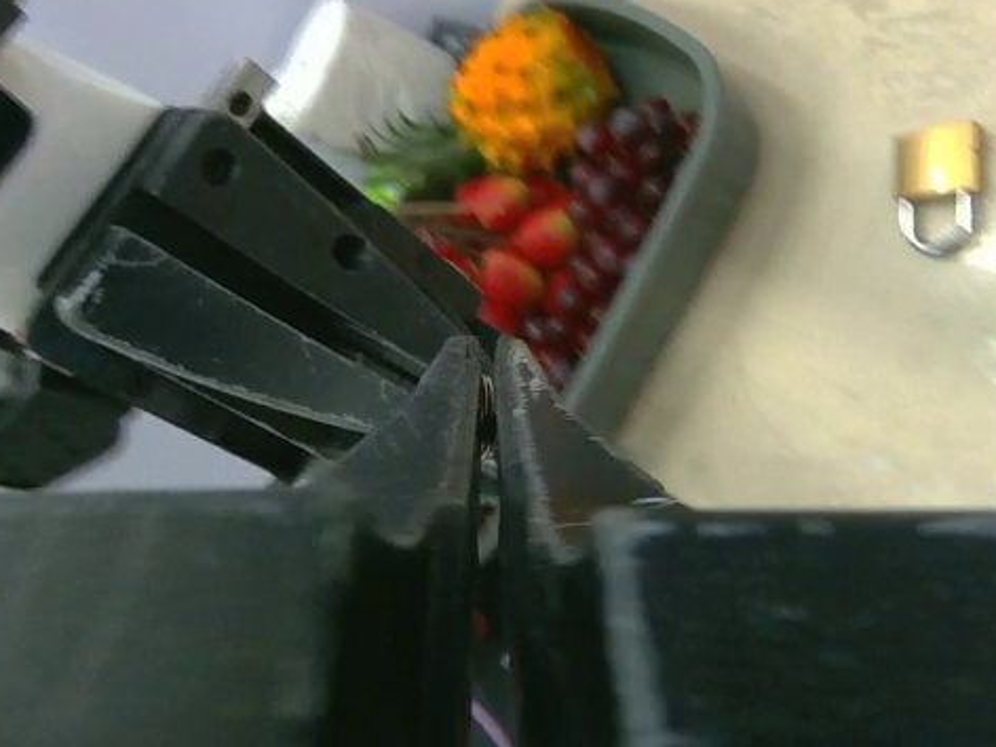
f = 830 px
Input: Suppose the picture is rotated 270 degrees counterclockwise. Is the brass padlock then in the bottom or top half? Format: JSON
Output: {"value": "bottom"}
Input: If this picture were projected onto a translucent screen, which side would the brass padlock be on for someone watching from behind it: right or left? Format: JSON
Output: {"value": "left"}
